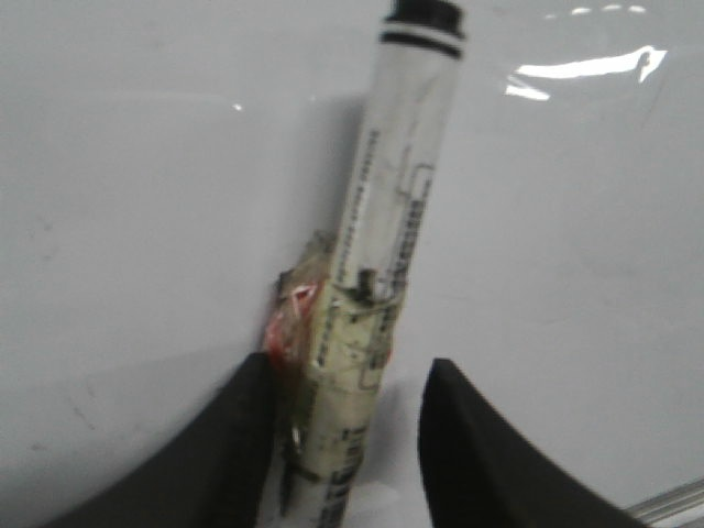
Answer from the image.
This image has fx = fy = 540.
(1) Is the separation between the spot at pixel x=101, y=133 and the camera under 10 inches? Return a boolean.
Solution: true
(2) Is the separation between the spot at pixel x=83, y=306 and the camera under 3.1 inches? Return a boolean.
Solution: false
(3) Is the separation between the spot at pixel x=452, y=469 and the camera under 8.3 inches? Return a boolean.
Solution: true
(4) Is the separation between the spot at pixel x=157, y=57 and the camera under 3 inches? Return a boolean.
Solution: false
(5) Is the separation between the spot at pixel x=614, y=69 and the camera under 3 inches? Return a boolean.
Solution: false
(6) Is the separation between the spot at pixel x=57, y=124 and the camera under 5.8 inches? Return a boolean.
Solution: true
